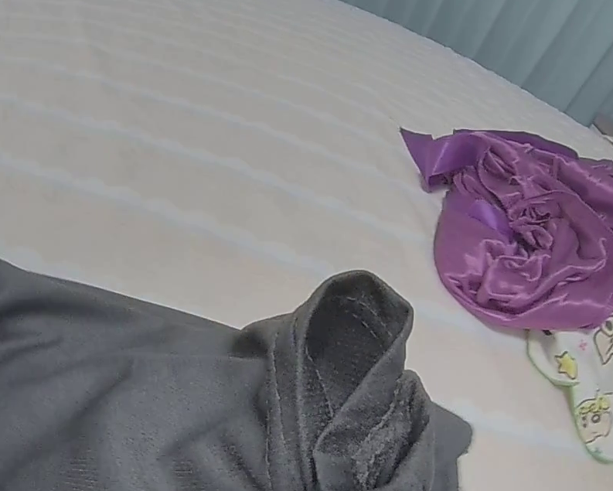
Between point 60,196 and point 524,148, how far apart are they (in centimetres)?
42.3

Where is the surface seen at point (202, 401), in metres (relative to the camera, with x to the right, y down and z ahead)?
(-0.045, 0.065, 0.159)

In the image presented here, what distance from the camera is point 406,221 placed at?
352 mm

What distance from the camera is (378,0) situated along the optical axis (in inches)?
54.06

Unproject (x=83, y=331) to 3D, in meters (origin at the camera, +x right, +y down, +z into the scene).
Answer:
(-0.109, 0.037, 0.179)

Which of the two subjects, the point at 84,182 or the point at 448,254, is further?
the point at 448,254

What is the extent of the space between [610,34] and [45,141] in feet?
5.704

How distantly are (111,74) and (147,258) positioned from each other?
0.271 meters

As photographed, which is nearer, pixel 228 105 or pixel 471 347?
pixel 471 347

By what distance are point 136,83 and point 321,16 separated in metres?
0.611

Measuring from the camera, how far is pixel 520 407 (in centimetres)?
23.8

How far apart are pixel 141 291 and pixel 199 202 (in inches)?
3.53

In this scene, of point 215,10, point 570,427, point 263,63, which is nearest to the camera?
point 570,427

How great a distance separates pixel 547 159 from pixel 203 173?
1.094ft

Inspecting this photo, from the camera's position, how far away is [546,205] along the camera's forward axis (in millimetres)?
332

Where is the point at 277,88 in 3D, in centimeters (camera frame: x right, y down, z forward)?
(-3.5, -18.6, 47.7)

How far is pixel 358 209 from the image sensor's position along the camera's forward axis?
34.1 centimetres

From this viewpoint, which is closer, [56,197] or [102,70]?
[56,197]

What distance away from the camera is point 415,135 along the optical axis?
0.491 meters

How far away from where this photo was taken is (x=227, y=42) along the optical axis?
0.553m

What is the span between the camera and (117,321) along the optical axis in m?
0.187

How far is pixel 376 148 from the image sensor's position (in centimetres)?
43.7

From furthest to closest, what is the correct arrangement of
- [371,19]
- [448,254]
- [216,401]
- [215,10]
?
[371,19] → [215,10] → [448,254] → [216,401]
